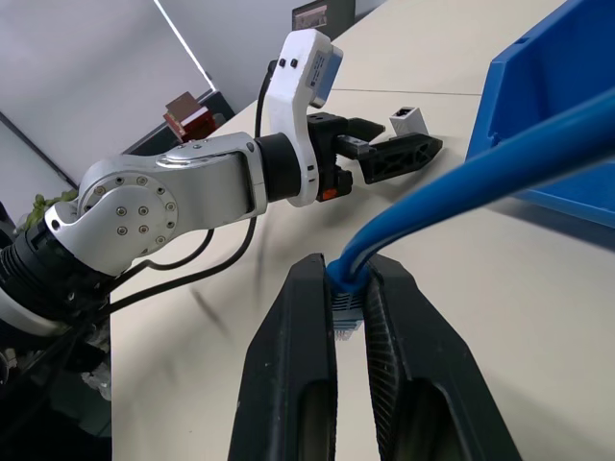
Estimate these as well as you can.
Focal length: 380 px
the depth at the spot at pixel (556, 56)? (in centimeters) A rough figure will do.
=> 20
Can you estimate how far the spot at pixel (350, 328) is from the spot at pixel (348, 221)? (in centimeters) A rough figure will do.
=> 20
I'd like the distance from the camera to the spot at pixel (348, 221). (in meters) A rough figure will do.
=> 0.29
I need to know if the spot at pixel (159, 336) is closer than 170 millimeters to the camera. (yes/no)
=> no
